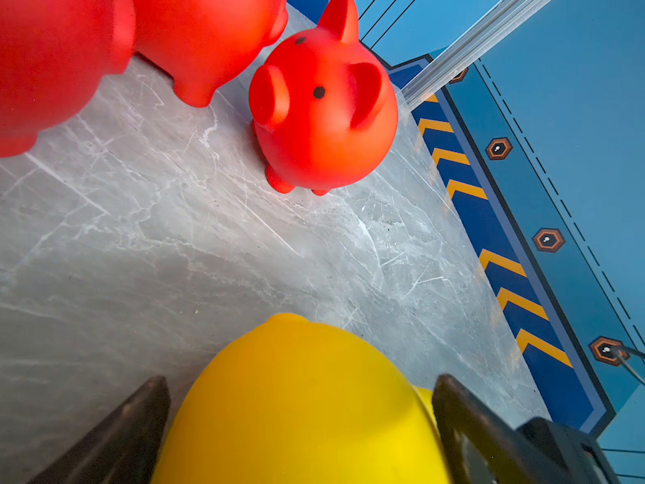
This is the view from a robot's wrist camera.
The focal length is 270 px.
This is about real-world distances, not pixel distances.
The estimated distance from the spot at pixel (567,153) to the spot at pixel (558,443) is 23.0 inches.
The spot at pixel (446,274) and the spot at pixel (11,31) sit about 17.7 inches from each other.
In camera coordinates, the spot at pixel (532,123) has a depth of 22.4 inches.
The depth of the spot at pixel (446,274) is 16.4 inches.
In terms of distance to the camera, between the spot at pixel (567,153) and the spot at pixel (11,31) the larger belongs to the spot at pixel (567,153).
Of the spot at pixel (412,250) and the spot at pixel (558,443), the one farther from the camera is the spot at pixel (412,250).
